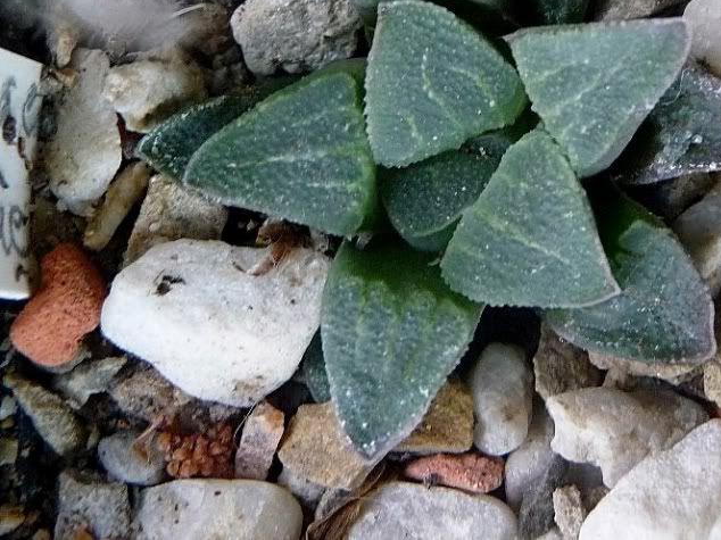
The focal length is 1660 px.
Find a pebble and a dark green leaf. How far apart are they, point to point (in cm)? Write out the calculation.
Pebble: pixel (217, 317), depth ≈ 12.4 cm
Dark green leaf: pixel (390, 341), depth ≈ 11.6 cm
Gap in the image plane ≈ 1.3 cm
Depth gap = 12.4 − 11.6 = 0.8 cm
Total distance = √(gap in the image plane² + depth gap²) = √(1.3² + 0.8²) = 1.5 cm
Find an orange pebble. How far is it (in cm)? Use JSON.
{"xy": [60, 308], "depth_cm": 12.7}
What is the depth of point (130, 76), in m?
0.128
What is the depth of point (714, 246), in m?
0.121
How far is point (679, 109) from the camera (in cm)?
11.8
